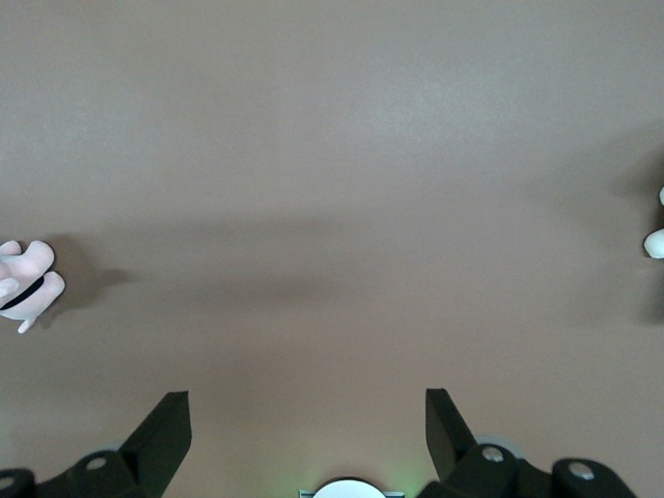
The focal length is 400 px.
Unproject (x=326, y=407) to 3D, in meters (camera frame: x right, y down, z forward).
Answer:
(-0.014, 0.260, 0.665)

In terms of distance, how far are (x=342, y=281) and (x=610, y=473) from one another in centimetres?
52.3

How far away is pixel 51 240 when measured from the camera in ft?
2.06

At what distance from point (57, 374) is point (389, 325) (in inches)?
22.43

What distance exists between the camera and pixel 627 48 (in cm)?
52.1

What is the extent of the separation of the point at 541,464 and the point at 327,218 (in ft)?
1.79

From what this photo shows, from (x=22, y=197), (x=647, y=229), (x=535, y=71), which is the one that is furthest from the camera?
(x=22, y=197)

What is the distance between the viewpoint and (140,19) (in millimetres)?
548

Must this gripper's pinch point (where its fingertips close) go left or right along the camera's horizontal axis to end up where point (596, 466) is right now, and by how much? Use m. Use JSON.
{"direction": "right", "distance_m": 0.073}

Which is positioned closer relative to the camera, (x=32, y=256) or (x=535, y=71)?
(x=535, y=71)

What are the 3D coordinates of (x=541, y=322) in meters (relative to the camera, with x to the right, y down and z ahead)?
(0.317, 0.110, 0.612)

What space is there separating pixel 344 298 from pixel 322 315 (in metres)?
0.05

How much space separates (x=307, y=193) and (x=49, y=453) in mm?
667

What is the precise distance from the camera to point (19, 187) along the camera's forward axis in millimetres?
610

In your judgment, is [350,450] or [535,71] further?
[350,450]

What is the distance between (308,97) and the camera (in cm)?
55.8

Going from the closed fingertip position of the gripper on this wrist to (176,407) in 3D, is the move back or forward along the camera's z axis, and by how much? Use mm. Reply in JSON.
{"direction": "back", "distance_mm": 26}

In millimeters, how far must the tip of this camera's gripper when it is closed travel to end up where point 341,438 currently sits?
575

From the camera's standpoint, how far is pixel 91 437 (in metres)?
0.70

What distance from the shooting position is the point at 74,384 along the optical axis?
68.3cm

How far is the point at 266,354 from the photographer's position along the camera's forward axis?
0.65 meters

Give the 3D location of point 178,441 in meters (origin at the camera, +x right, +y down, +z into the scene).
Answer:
(-0.054, 0.067, 0.139)

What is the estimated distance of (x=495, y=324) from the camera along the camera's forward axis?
617 mm

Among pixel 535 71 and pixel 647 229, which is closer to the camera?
pixel 535 71

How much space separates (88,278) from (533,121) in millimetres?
709

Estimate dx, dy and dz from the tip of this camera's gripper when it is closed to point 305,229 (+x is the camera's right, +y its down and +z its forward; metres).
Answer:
(-0.032, -0.091, 0.437)

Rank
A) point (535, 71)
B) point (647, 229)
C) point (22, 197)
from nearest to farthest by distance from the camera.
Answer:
point (535, 71) → point (647, 229) → point (22, 197)
